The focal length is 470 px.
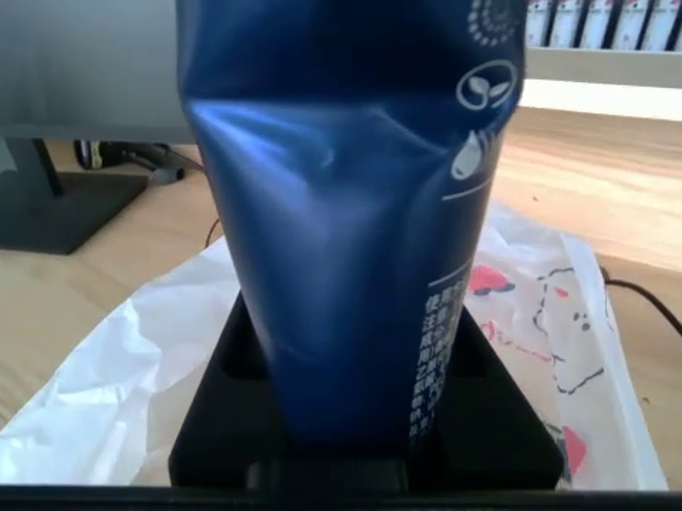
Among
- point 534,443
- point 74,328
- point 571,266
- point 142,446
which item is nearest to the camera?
point 534,443

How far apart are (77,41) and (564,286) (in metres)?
0.500

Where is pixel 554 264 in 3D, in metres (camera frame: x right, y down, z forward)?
(0.122, 0.005, 0.279)

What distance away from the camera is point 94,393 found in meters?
0.187

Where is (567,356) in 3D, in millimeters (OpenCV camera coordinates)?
(120, 54, 259)

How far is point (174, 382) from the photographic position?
0.654 ft

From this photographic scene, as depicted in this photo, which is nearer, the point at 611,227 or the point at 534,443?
the point at 534,443

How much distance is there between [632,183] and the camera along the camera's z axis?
414 millimetres

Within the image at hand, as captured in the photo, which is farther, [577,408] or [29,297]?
[29,297]

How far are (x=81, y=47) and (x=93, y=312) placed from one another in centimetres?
27.5

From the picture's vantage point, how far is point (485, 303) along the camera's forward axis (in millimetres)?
308

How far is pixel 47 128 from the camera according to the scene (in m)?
0.496

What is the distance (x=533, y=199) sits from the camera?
0.454 m

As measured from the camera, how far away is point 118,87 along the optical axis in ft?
1.524

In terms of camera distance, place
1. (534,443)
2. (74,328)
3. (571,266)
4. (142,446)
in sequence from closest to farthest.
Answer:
(534,443) → (142,446) → (571,266) → (74,328)

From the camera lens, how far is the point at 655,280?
16.87 inches

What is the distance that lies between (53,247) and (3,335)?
142 millimetres

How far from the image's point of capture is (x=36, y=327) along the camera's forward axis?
41.5 centimetres

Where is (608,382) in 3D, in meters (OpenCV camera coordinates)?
(0.123, 0.059, 0.226)

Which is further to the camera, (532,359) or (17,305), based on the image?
(17,305)

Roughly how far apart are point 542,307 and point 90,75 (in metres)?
0.476

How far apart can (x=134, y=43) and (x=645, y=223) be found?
0.504m

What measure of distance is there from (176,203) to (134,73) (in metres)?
0.192
